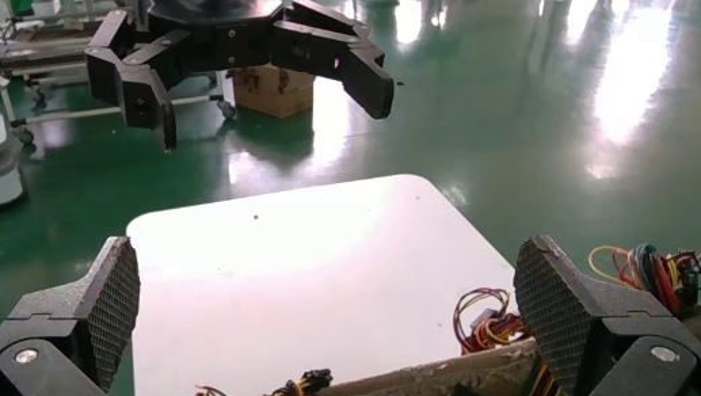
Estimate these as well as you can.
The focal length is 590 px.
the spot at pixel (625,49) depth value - 4225 millimeters
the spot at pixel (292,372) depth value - 731 millimeters
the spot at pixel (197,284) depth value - 871 millimeters
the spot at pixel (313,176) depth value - 2570 millimeters
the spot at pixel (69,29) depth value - 3388 millimeters
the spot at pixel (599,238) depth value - 2262 millimeters
